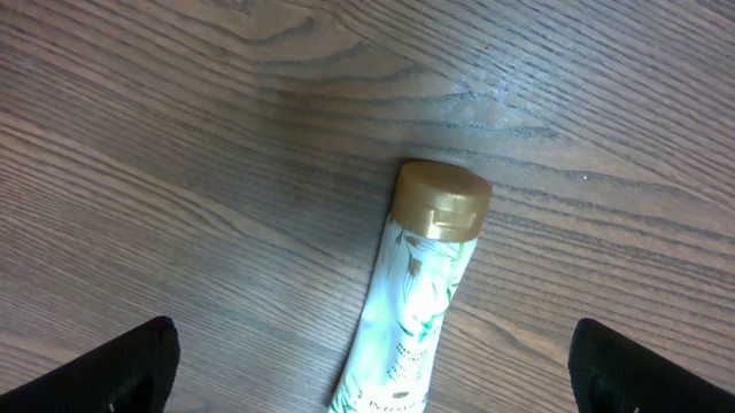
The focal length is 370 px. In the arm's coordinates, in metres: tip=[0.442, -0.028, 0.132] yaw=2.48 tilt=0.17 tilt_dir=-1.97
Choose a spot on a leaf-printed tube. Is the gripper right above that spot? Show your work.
Leaf-printed tube: pixel (442, 194)
Going straight down, the gripper lands at: (377, 199)
Gap right in the image ~ 0.030 m
Gap up in the image ~ 0.017 m
Image right, in the arm's axes = (cos(yaw), sin(yaw)) = (cos(2.48), sin(2.48)) = (-0.789, 0.614)
Image up, in the arm's axes = (-sin(yaw), cos(yaw)) = (-0.614, -0.789)
Move = gap right * image right + gap up * image up = 0.030 * (-0.789, 0.614) + 0.017 * (-0.614, -0.789) = (-0.034, 0.005) m
Target = tip + move = (0.442, -0.028) + (-0.034, 0.005) = (0.408, -0.023) m
Length of the move = sqrt((-0.034)**2 + 0.005**2) = 0.034 m
Lined up (within 0.02 m)? 0.034 >= 0.02, so no
